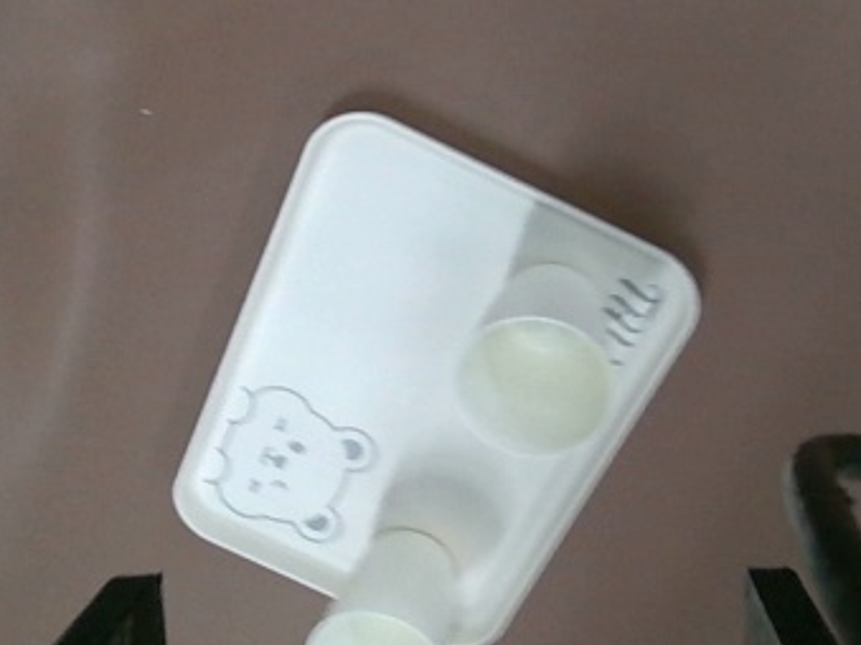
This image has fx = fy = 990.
What's the lateral misalignment of the cup at pixel (532,374) relative to the jaws? Right: 2.0 centimetres
Depth reading at the cup at pixel (532,374)? 47.9 centimetres
